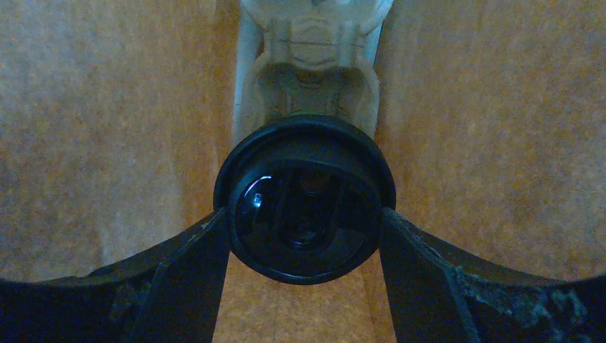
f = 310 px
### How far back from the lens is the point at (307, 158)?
That's 12.4 centimeters.

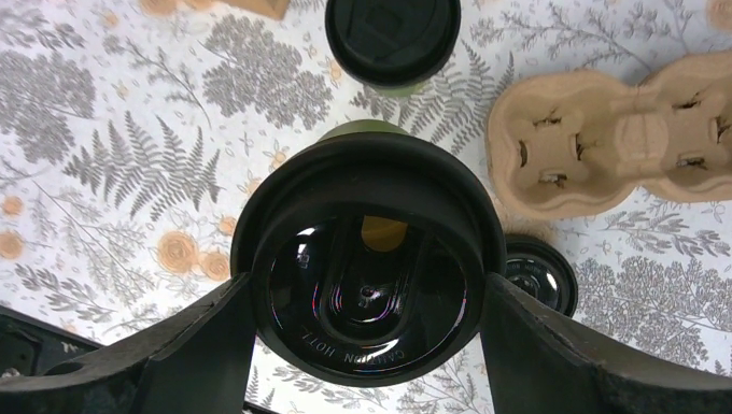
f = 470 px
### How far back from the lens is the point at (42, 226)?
That's 45.5 centimeters.

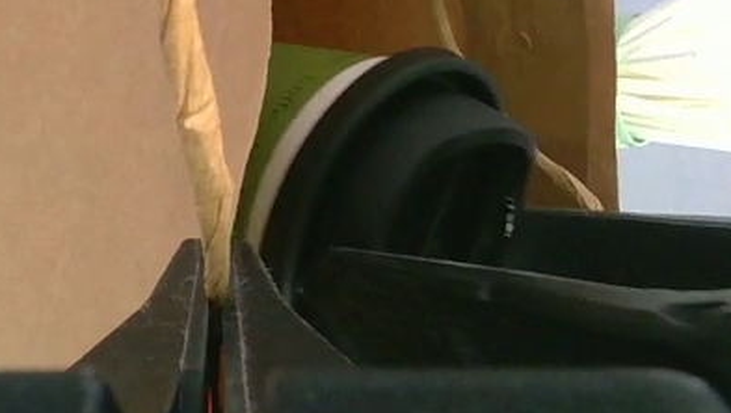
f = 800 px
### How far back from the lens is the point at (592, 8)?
That's 24.3 centimeters.

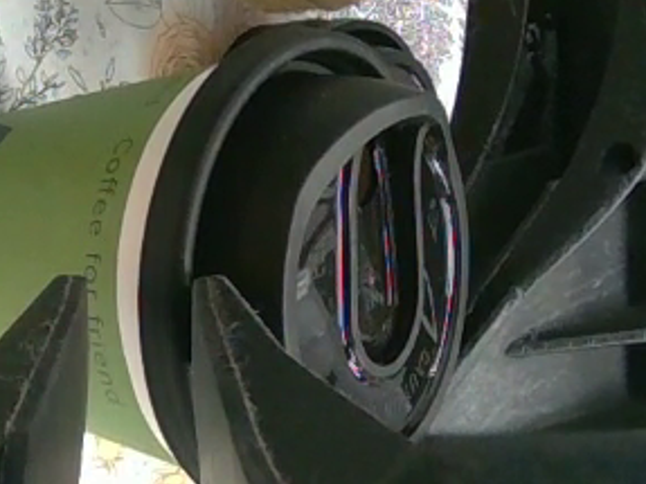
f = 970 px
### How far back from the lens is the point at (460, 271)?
That's 19.3 centimeters.

